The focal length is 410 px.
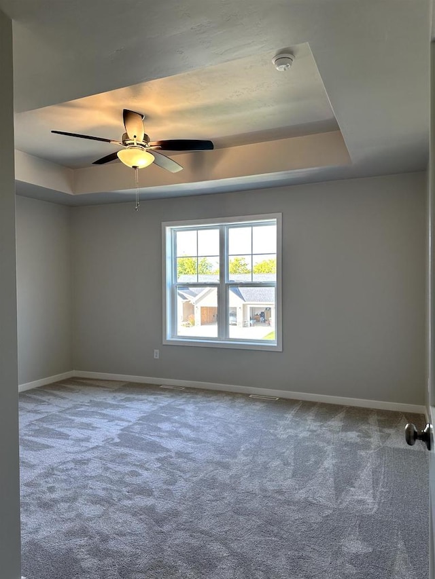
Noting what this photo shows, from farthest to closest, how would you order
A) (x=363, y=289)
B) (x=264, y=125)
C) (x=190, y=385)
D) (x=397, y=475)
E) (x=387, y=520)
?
(x=190, y=385), (x=363, y=289), (x=264, y=125), (x=397, y=475), (x=387, y=520)

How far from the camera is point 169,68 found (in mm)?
2160

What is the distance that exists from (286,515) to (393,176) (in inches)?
138

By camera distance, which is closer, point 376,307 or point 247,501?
point 247,501

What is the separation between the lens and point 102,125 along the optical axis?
374cm

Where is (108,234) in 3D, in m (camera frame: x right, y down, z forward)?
(-1.57, -0.79, 5.88)

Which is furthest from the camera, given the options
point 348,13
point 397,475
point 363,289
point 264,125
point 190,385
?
point 190,385

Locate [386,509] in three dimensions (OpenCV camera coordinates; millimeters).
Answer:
(1018, 1327, 2469)

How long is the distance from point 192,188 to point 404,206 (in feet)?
7.74

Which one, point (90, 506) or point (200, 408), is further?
point (200, 408)

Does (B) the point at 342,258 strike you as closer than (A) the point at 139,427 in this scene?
No

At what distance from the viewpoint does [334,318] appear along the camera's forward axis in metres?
4.63

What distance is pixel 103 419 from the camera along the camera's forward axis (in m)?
4.11

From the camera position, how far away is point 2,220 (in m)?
1.71

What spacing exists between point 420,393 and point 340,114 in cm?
299

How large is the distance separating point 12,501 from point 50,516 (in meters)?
0.78

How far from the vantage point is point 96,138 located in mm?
3172

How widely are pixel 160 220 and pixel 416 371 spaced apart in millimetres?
3594

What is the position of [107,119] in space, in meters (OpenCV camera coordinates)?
(-0.97, -1.49, 3.59)

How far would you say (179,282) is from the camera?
5.59 m

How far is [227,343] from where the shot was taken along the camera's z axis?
203 inches

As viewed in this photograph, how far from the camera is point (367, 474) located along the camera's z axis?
2.92 metres

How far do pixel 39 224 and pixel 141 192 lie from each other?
1578 millimetres
